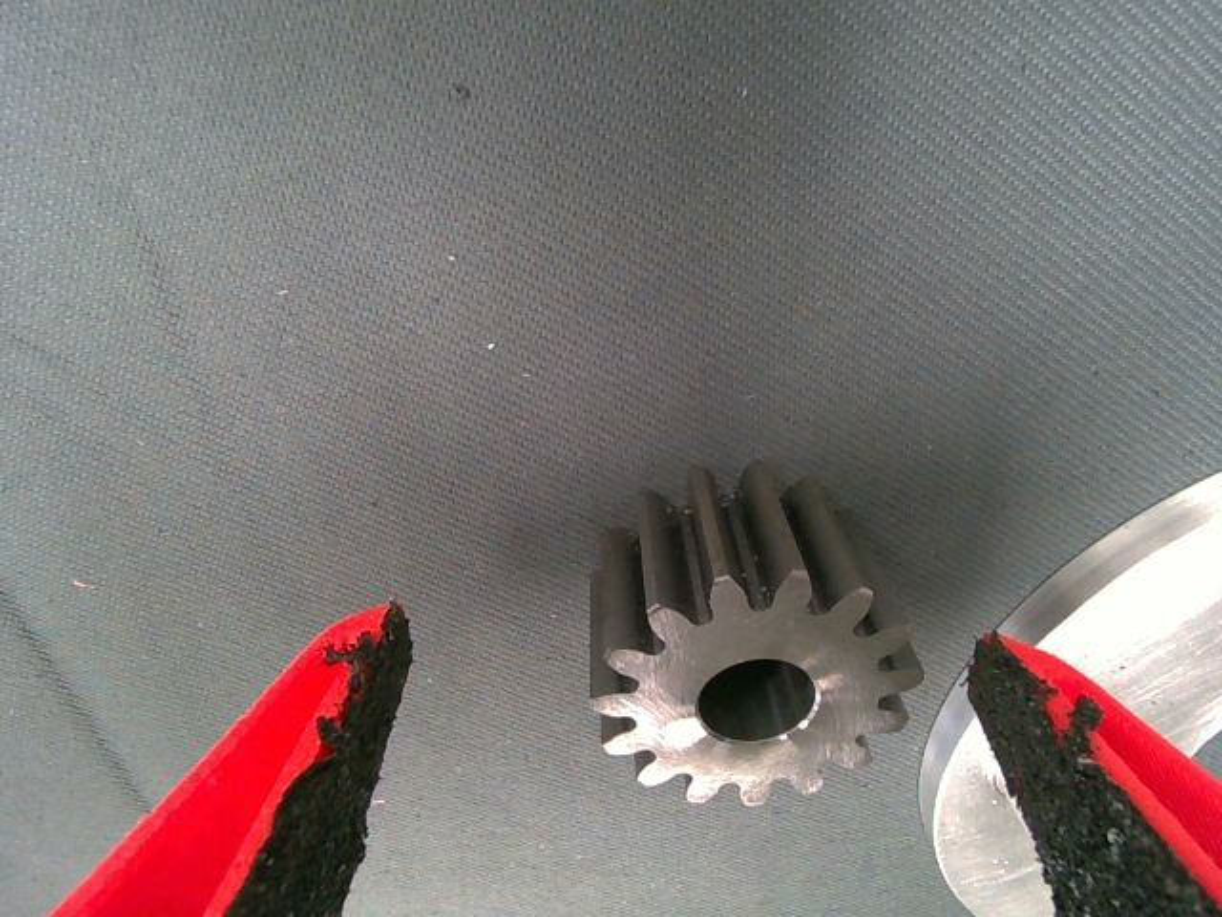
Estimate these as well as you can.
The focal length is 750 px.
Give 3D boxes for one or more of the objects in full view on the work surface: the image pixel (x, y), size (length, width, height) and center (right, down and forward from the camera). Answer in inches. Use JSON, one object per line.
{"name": "metal gear", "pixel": [741, 639], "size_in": [1.5, 1.5, 1.0], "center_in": [0.7, 0.9, 4.0]}

